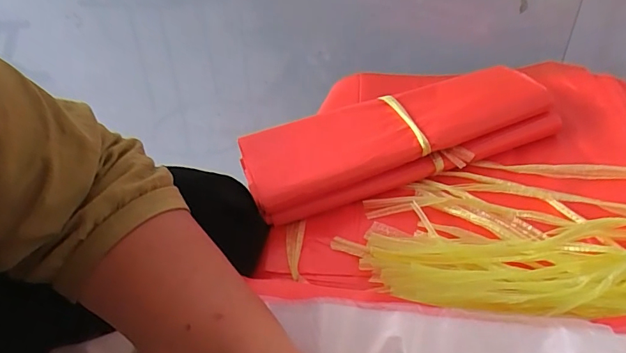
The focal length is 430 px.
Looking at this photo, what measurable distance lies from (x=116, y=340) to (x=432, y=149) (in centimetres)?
35.6

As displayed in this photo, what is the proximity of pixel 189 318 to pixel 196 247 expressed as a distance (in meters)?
0.058

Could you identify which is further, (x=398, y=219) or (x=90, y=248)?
(x=398, y=219)

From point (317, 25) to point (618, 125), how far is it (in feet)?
2.227

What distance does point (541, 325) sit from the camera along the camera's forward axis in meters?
0.245

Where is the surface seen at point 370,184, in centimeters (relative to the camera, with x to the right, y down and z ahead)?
(6.3, 0.9, 47.1)

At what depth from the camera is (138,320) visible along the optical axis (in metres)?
0.275

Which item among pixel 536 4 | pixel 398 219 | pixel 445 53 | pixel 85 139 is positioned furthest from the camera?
pixel 445 53

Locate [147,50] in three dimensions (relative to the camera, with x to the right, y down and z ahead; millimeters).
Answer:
(-458, -347, 1194)

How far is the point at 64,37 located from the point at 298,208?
108.6 cm

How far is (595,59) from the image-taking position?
0.668 meters

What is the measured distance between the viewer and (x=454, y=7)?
822mm

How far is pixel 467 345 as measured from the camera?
0.809 ft

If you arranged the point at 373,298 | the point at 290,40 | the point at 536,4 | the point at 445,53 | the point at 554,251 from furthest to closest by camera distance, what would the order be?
1. the point at 290,40
2. the point at 445,53
3. the point at 536,4
4. the point at 554,251
5. the point at 373,298

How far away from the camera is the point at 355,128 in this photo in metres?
0.492

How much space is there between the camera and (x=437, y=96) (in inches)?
19.92

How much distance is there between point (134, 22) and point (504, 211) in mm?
1060

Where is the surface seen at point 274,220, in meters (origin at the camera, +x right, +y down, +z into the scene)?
(-0.041, 0.046, 0.459)

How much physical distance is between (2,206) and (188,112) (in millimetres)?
1086

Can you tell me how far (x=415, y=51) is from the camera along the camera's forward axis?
99.1 centimetres

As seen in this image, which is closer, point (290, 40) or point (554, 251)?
point (554, 251)

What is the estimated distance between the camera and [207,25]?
3.521 ft

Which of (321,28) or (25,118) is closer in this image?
(25,118)
